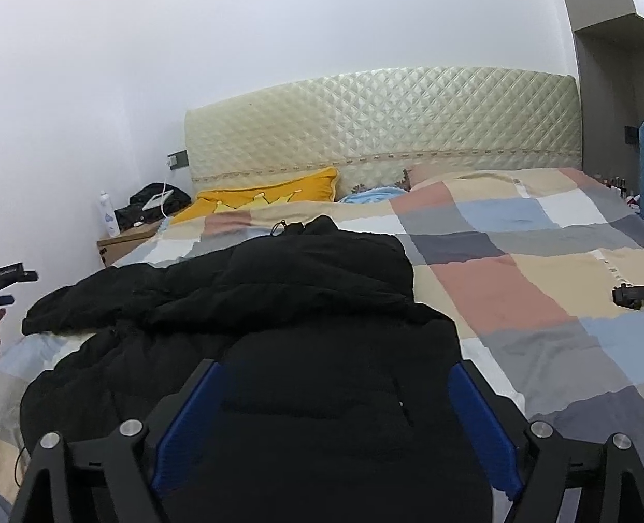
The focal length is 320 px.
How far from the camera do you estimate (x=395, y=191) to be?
1.11 m

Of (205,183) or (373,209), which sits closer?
(373,209)

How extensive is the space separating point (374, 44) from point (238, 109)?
63.6cm

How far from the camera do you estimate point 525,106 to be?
3.123ft

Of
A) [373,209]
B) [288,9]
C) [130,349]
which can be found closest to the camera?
[130,349]

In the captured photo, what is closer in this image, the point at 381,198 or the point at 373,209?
the point at 373,209

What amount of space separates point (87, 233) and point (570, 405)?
69.08 inches

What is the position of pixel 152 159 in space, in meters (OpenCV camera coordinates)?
(-0.953, -0.575, 1.537)

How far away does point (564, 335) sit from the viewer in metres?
0.34

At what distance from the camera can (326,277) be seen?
41.3 cm

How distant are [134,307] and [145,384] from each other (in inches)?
7.23

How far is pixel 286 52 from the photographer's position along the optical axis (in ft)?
3.82

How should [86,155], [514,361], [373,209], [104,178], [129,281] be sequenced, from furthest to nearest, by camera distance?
[104,178], [86,155], [373,209], [129,281], [514,361]

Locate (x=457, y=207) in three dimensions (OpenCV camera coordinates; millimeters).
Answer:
(379, -156, 832)

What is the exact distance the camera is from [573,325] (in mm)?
356

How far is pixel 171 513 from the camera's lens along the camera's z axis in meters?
0.16

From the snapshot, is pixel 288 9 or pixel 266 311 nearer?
pixel 266 311

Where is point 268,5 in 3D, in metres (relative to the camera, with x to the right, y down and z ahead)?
(-0.256, -1.160, 1.082)

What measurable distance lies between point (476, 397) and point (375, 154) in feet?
3.95

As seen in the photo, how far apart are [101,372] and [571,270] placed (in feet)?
2.70

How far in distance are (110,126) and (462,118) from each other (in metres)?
1.72

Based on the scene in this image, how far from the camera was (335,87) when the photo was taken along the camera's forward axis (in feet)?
3.69

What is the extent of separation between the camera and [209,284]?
45.6 centimetres
